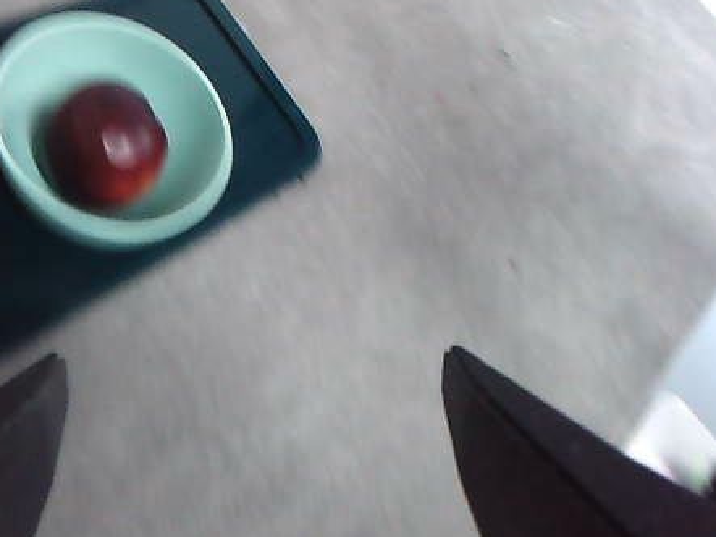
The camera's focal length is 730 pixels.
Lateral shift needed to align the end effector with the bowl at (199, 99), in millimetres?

33 mm left

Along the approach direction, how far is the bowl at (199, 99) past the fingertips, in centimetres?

around 29.0 cm

